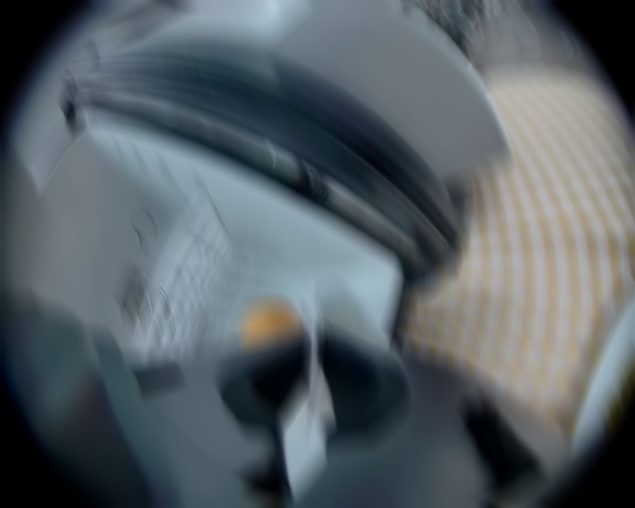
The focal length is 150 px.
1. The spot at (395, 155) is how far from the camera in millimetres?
about 63 millimetres
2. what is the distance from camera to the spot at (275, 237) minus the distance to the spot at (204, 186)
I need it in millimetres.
about 52 millimetres
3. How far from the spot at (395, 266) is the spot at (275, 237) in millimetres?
about 115 millimetres
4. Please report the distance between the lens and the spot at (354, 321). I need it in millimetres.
about 142 millimetres
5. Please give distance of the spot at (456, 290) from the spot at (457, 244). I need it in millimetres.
about 48 millimetres
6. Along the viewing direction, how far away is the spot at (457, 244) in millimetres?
about 94 millimetres
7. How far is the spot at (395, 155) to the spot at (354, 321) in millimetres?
about 143 millimetres
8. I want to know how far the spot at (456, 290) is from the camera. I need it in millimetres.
about 109 millimetres
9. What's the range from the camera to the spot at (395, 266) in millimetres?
about 123 millimetres
